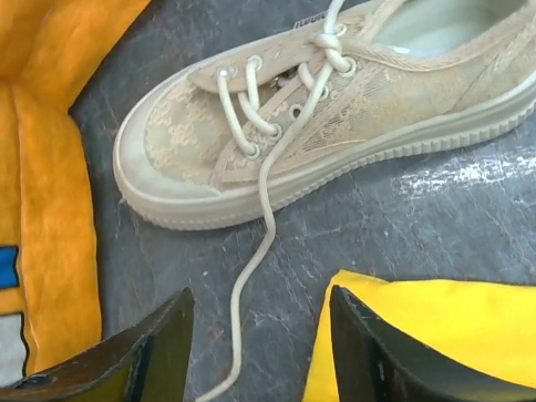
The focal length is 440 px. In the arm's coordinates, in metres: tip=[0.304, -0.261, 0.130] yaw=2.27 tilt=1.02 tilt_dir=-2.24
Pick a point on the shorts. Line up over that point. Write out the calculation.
Shorts: at (460, 332)
Spot straight below the gripper: (324, 296)
Gap right in the picture ≈ 0.074 m
Gap up in the picture ≈ -0.019 m
Picture right, in the arm's axes = (cos(yaw), sin(yaw)) = (cos(2.27), sin(2.27)) = (-0.644, 0.765)
Picture up, in the arm's axes = (-sin(yaw), cos(yaw)) = (-0.765, -0.644)
Move = gap right * picture right + gap up * picture up = 0.074 * (-0.644, 0.765) + (-0.019) * (-0.765, -0.644) = (-0.033, 0.069) m
Target = tip + move = (0.304, -0.261) + (-0.033, 0.069) = (0.271, -0.192) m
Length of the move = sqrt((-0.033)^2 + 0.069^2) = 0.076 m
Lined up before moving (within 0.02 m)? 0.076 >= 0.02, so no
